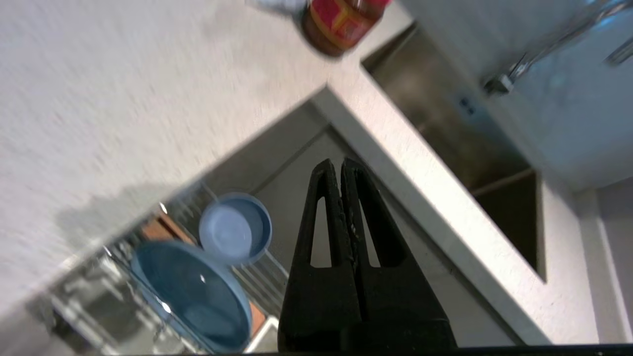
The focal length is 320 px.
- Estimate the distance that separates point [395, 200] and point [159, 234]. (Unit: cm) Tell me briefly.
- Just about 37 centimeters.
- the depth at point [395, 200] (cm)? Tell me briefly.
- Roughly 49 centimeters.
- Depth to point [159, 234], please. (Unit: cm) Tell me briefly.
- About 50 centimeters from the camera.
